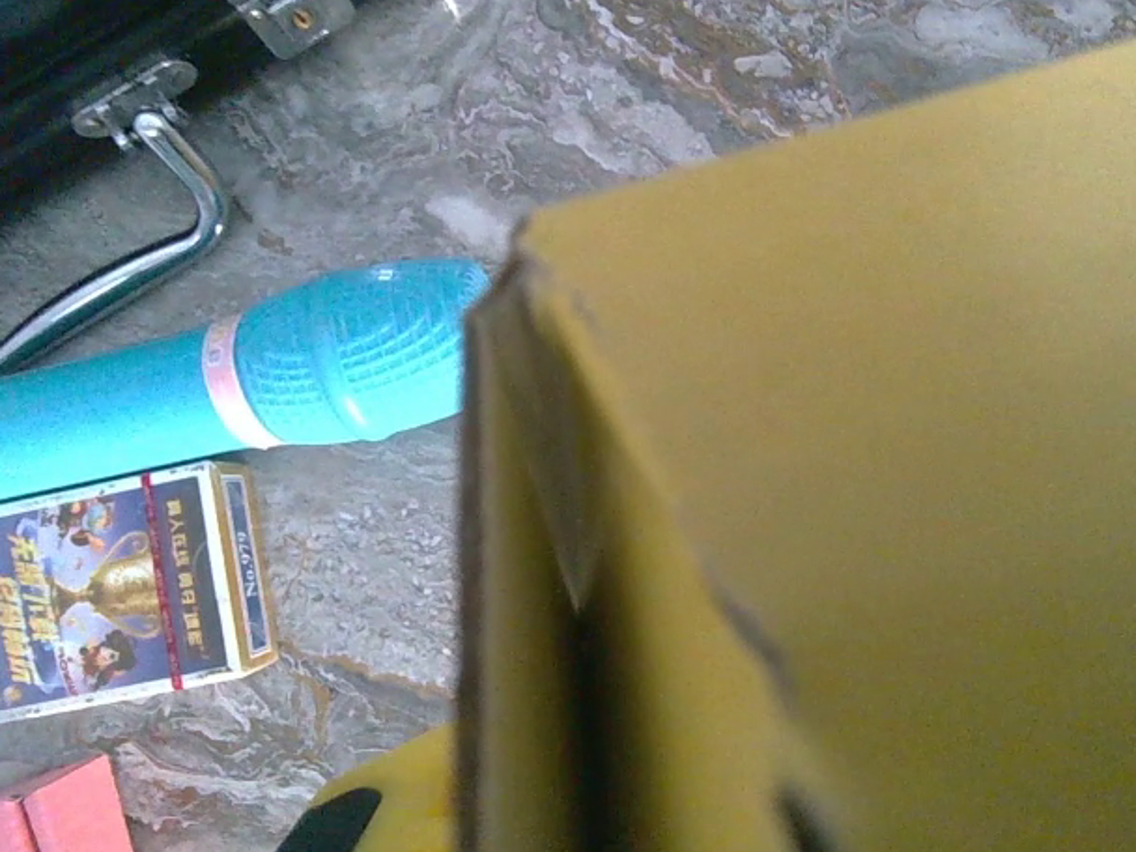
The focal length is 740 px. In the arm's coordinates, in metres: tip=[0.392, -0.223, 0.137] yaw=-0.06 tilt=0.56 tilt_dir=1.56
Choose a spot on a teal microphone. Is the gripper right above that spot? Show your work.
Teal microphone: at (337, 361)
Going straight down, the gripper lands at: (630, 604)
Offset right in the picture ≈ -0.069 m
Offset up in the picture ≈ 0.062 m
Picture right, in the arm's axes = (cos(yaw), sin(yaw)) = (cos(-0.06), sin(-0.06)) = (0.998, -0.060)
Picture up, in the arm's axes = (-sin(yaw), cos(yaw)) = (0.060, 0.998)
Move = offset right * picture right + offset up * picture up = -0.069 * (0.998, -0.060) + 0.062 * (0.060, 0.998) = (-0.065, 0.066) m
Target = tip + move = (0.392, -0.223) + (-0.065, 0.066) = (0.327, -0.157) m
Length of the move = sqrt((-0.065)^2 + 0.066^2) = 0.093 m
Lined up (within 0.02 m)? 0.093 >= 0.02, so no
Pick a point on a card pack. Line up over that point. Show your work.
Card pack: at (133, 587)
Going straight down, the gripper lands at: (630, 604)
Offset right in the picture ≈ -0.137 m
Offset up in the picture ≈ 0.005 m
Picture right, in the arm's axes = (cos(yaw), sin(yaw)) = (cos(-0.06), sin(-0.06)) = (0.998, -0.060)
Picture up, in the arm's axes = (-sin(yaw), cos(yaw)) = (0.060, 0.998)
Move = offset right * picture right + offset up * picture up = -0.137 * (0.998, -0.060) + 0.005 * (0.060, 0.998) = (-0.136, 0.013) m
Target = tip + move = (0.392, -0.223) + (-0.136, 0.013) = (0.256, -0.210) m
Length of the move = sqrt((-0.136)^2 + 0.013^2) = 0.137 m
Lined up before the move (within 0.02 m)? 0.137 >= 0.02, so no
